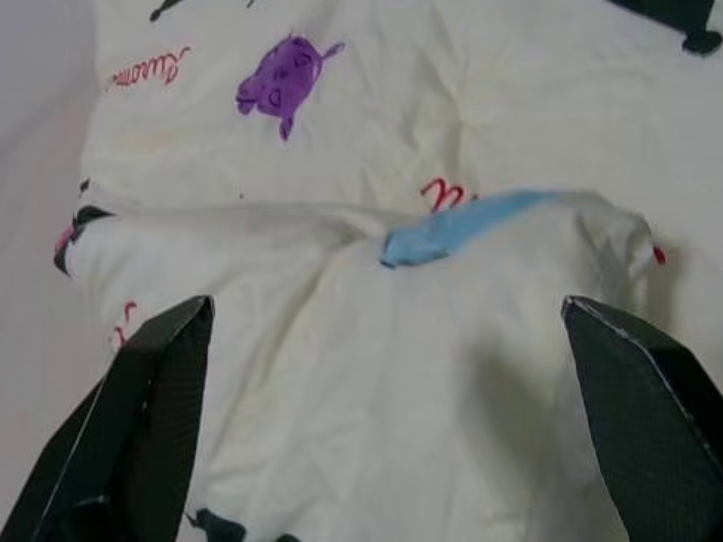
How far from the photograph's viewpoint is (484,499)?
19.3cm

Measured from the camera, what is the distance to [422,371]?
0.727 feet

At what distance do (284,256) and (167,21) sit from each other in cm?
50.0

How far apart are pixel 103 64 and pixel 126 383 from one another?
77.8cm

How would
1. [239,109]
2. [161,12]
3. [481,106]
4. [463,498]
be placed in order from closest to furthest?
[463,498]
[481,106]
[239,109]
[161,12]

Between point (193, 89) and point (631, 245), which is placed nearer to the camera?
point (631, 245)

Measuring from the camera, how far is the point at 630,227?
0.207 m

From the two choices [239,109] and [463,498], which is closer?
[463,498]

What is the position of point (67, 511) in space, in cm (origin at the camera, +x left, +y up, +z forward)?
(3.1, -2.6, 6.4)

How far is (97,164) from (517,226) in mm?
543

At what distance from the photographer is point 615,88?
322 mm

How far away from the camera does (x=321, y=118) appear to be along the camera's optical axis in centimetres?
45.8

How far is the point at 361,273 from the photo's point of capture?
0.888 feet

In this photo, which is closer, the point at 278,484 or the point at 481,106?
the point at 278,484

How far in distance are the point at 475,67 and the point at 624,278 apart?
0.759 feet

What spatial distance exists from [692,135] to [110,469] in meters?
0.304

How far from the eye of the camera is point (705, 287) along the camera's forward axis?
0.865ft

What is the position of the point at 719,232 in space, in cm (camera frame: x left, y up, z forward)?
(-15.7, 1.7, 26.9)

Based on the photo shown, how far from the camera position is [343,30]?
0.483 m

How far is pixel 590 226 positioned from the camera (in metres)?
0.207

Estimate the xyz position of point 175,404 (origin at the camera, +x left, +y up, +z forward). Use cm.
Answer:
(2.7, -1.9, 8.7)

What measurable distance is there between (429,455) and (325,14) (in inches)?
16.27

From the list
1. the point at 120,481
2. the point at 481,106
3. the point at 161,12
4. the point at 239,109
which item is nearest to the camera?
the point at 120,481
